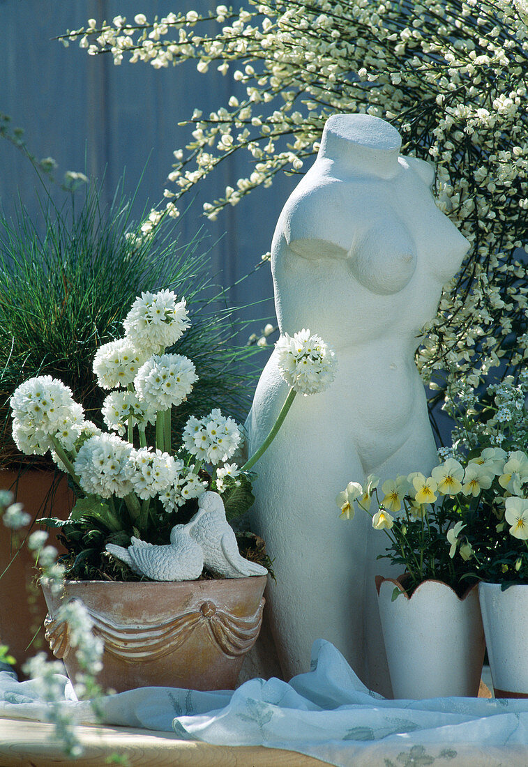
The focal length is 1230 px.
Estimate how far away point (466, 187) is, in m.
1.548
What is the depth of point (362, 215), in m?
1.360
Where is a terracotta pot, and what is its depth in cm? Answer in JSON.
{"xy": [165, 630], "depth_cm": 119.3}
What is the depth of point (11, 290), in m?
1.587
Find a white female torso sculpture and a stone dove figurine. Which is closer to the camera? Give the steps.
White female torso sculpture: at (375, 390), depth ≈ 139.4 cm
Stone dove figurine: at (163, 557), depth ≈ 120.4 cm
Comparison: 120.4 < 139.4
Answer: stone dove figurine
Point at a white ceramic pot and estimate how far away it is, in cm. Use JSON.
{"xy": [431, 639], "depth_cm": 124.3}
